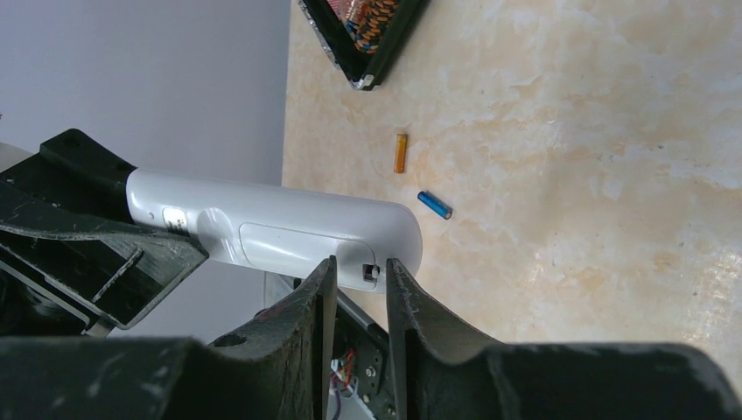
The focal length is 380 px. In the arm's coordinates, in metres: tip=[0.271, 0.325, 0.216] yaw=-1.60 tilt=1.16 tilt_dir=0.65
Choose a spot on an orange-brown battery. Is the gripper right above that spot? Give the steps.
Orange-brown battery: at (400, 157)
Where the gripper would land: (367, 263)
Gap right in the image: about -0.204 m (measured parallel to the ground, though from here the point appears right of the landing spot)
Gap up in the image: about 0.060 m
Image right, in the arm's axes = (cos(yaw), sin(yaw)) = (cos(-1.60), sin(-1.60)) = (-0.029, -1.000)
Image up, in the arm's axes = (-sin(yaw), cos(yaw)) = (1.000, -0.029)
Move = gap right * image right + gap up * image up = -0.204 * (-0.029, -1.000) + 0.060 * (1.000, -0.029) = (0.066, 0.202) m
New position = tip + move = (0.271, 0.325) + (0.066, 0.202) = (0.337, 0.527) m
Distance to move = sqrt(0.066^2 + 0.202^2) = 0.213 m
Lined up (within 0.02 m)? 0.213 >= 0.02, so no
